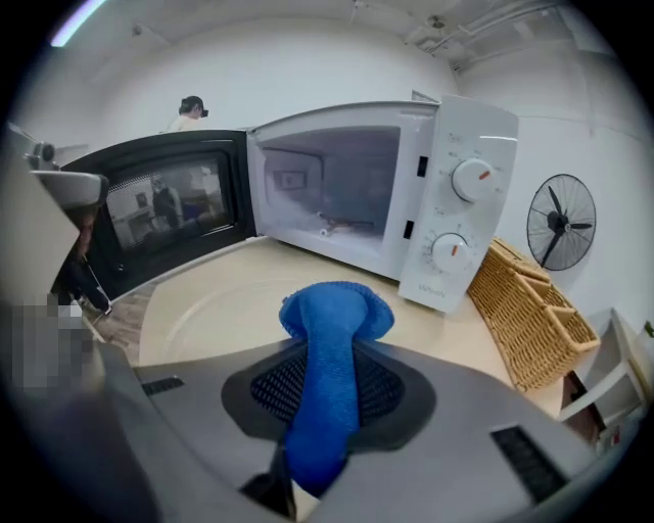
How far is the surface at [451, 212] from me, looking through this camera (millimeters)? roughly 128 mm
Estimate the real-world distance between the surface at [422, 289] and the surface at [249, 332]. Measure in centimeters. roughly 22.0 cm
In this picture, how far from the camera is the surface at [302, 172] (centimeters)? roughly 42.9 cm
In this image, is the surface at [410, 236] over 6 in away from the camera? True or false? true
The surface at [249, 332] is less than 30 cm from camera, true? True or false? true
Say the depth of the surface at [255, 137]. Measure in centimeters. roughly 24.6 cm
